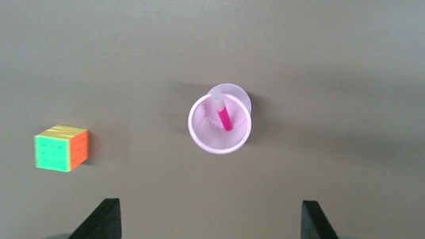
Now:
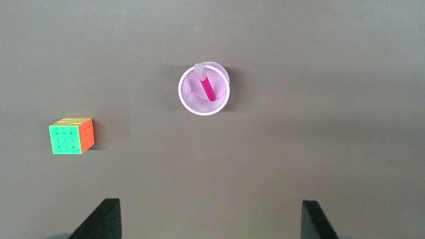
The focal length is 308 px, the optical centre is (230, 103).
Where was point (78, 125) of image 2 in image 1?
[69, 138]
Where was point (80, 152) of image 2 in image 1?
[68, 169]
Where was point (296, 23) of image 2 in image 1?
[342, 51]
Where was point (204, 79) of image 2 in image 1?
[222, 110]
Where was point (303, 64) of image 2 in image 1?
[342, 101]
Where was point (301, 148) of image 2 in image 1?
[326, 197]
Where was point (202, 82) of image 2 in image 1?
[219, 112]
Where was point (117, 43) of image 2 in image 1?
[126, 48]
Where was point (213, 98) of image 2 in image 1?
[230, 127]
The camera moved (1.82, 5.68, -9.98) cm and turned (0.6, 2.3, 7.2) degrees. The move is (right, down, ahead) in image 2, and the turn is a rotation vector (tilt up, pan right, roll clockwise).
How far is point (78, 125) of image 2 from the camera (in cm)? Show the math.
Same point in image 1: (69, 138)
Lens distortion: small
With the camera's turn undone = (69, 138) rotated by (-0.6, -2.3, -7.2) degrees = (59, 163)
Parallax in y = 163 - 125 = 38 px
Pixels from centre = 163 - 103 = 60 px
Depth = (focal length × move down - pixels from centre × move ahead) / parallax = (308 × 5.68 - 60 × (-9.98)) / 38 = (1749.44 - (-598.8)) / 38 = 2348.24 / 38 = 61.8 cm
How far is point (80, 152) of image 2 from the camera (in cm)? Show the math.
Same point in image 1: (68, 169)
Lens distortion: small
With the camera's turn undone = (68, 169) rotated by (-0.6, -2.3, -7.2) degrees = (62, 195)
Parallax in y = 195 - 152 = 43 px
Pixels from centre = 195 - 103 = 92 px
Depth = (focal length × move down - pixels from centre × move ahead) / parallax = (308 × 5.68 - 92 × (-9.98)) / 43 = (1749.44 - (-918.16)) / 43 = 2667.6 / 43 = 62.0 cm
